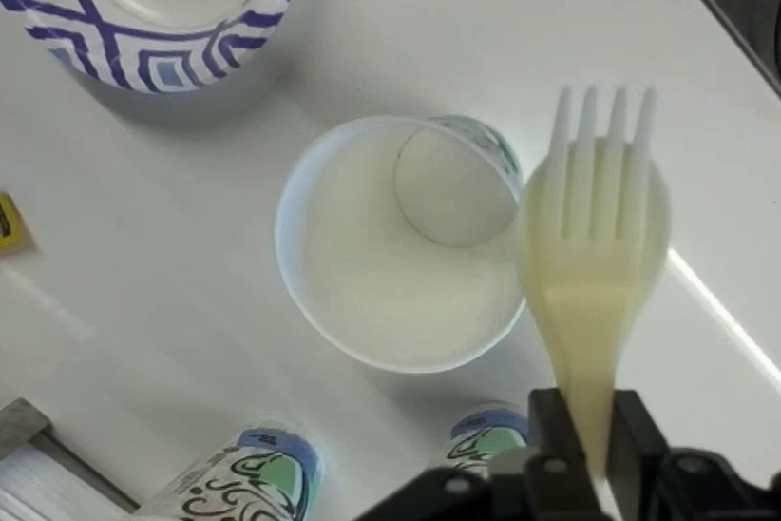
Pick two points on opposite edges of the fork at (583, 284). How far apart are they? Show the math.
Actual size ≈ 3.5 cm
Edge pixels: (522, 284), (656, 284)
Size in pixels = 656 - 522 = 134 px
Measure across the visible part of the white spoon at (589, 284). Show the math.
Actual size ≈ 3.5 cm
Edge pixels: (522, 284), (656, 284)
Size in pixels = 656 - 522 = 134 px
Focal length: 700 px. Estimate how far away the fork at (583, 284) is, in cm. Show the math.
Depth = focal length * actual size / size in pixels = 700 * 3.5 / 134 = 18.3 cm
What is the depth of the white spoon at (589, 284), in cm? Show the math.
Depth = focal length * actual size / size in pixels = 700 * 3.5 / 134 = 18.3 cm
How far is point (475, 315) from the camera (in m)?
0.262
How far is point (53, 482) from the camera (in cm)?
42.5
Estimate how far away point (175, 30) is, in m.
0.312
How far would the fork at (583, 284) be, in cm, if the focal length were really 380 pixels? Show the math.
Depth = focal length * actual size / size in pixels = 380 * 3.5 / 134 = 9.9 cm
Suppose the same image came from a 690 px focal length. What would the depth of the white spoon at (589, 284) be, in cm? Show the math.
Depth = focal length * actual size / size in pixels = 690 * 3.5 / 134 = 18.0 cm
